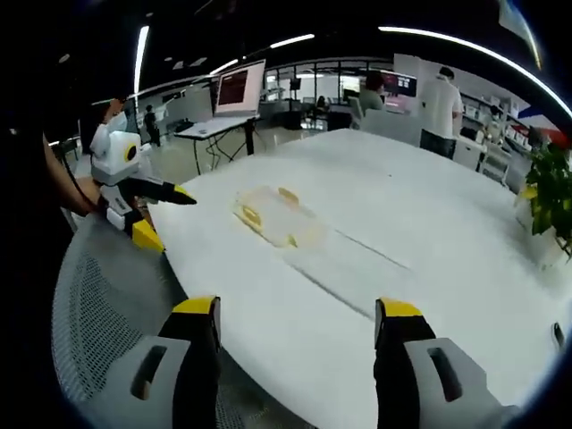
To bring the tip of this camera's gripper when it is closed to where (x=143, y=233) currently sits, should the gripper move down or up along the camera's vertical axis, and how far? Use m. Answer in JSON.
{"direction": "up", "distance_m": 0.036}

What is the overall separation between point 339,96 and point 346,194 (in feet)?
16.289

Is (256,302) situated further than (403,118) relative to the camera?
No

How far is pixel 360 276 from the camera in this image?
257 mm

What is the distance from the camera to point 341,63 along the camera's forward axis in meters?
3.682

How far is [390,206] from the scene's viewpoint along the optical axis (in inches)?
15.54

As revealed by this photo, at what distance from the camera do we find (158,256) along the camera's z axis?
0.296 meters

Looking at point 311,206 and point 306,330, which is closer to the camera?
point 306,330

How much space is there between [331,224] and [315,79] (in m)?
5.352

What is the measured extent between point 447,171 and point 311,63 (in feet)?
17.191

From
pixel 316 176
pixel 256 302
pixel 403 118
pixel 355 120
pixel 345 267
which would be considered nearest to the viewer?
pixel 256 302

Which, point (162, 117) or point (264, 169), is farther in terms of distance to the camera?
point (162, 117)

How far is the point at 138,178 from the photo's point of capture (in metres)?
0.222

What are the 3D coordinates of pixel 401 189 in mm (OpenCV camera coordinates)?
(304, -78, 462)

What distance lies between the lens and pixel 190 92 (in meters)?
3.689

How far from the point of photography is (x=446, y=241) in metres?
0.292

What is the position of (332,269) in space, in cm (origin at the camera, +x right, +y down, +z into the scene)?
(5.9, 7.9, 27.3)

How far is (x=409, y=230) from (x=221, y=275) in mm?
358

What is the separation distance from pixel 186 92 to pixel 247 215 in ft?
17.804

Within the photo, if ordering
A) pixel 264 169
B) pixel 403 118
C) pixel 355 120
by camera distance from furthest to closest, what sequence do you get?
1. pixel 355 120
2. pixel 403 118
3. pixel 264 169

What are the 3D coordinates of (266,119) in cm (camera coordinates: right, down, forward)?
(-67.4, -253.9, 442.4)

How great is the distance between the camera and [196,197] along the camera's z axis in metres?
0.471

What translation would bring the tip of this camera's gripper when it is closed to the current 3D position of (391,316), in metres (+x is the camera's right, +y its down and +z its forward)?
(0.040, -0.004, -0.049)

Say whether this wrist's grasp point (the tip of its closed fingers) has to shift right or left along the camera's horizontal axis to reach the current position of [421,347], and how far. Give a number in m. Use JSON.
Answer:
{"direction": "right", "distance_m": 0.040}

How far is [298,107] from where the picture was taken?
436.5 cm

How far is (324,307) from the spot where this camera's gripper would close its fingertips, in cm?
11.8

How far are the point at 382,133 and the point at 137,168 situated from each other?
57.10 inches
